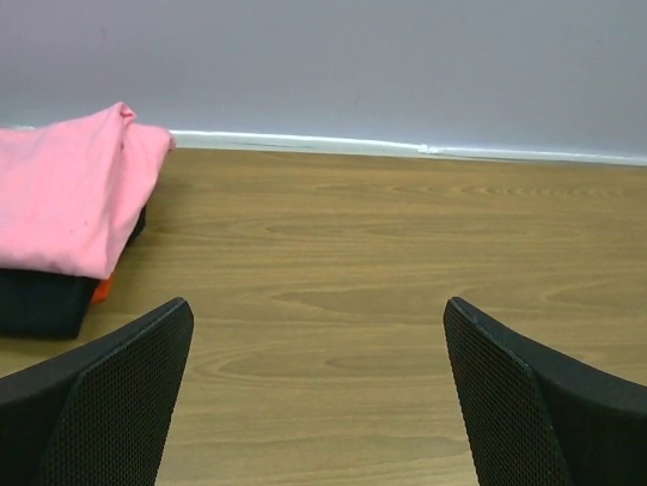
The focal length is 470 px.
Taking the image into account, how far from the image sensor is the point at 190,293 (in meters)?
0.464

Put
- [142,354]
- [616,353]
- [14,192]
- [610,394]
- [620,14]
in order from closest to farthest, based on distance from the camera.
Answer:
[610,394] → [142,354] → [14,192] → [616,353] → [620,14]

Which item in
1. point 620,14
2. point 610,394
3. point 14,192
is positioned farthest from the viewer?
point 620,14

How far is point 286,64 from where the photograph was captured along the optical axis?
0.579 meters

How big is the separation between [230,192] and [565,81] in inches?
18.18

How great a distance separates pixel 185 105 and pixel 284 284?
293 millimetres

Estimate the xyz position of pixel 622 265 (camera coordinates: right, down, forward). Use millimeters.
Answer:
(359, 27, 548)

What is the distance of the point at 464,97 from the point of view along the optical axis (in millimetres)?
625

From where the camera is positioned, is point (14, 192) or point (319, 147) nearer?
point (14, 192)

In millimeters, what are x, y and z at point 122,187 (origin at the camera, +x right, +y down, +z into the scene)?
(-193, -53, 454)

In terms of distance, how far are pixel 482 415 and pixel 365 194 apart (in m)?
0.486

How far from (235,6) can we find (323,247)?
286 millimetres

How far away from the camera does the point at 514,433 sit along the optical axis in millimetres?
92

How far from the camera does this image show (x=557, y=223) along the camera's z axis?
0.587 m

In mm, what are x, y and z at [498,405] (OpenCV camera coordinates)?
(38, 36, 101)

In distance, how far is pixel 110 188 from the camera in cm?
43.9

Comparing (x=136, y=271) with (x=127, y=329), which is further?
(x=136, y=271)

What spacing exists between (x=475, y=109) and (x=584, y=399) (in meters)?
0.631

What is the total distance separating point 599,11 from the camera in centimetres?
54.4

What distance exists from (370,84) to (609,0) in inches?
11.50

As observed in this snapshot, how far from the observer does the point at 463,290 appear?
1.638 feet

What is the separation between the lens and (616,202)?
2.050ft
